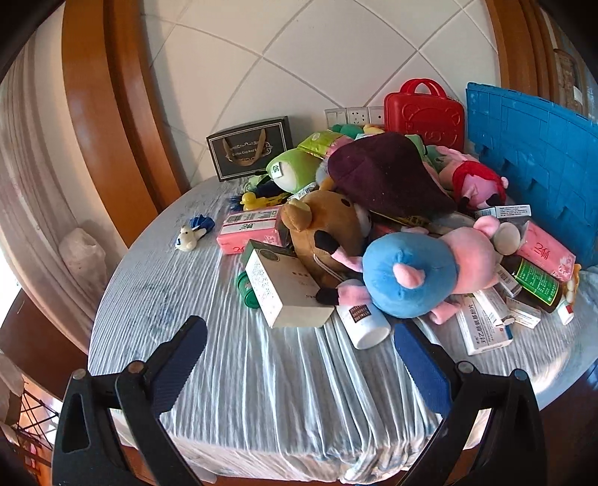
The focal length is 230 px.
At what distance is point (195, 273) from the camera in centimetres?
40.7

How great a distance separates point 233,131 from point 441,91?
736mm

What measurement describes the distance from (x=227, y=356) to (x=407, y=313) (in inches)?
8.77

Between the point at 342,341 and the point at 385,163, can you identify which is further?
the point at 385,163

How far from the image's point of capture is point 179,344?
3.12 inches

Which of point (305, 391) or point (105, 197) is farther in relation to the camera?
point (105, 197)

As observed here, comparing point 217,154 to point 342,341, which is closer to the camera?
point 342,341

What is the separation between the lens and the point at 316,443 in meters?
0.17

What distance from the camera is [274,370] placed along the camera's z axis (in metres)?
0.24

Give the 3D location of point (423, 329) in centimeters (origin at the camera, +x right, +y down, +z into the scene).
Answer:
(15.1, 9.3, 23.6)

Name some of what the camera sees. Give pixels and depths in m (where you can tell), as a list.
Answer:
- small white toy (189, 237): 0.454 m
- blue crate (535, 150)
- white box (284, 288): 0.258 m
- grey cloth (262, 374): 0.241 m
- maroon cushion (385, 172): 0.275 m
- brown bear plush (325, 224): 0.274 m

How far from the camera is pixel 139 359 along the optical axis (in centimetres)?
27.6

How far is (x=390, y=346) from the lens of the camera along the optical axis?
0.24 meters

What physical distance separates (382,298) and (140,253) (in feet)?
1.93

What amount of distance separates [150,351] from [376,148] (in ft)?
1.56

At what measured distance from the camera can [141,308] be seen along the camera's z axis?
1.167ft

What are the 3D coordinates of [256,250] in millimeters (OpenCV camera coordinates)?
(-56, -3, 308)

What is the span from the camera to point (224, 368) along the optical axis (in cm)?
25.3
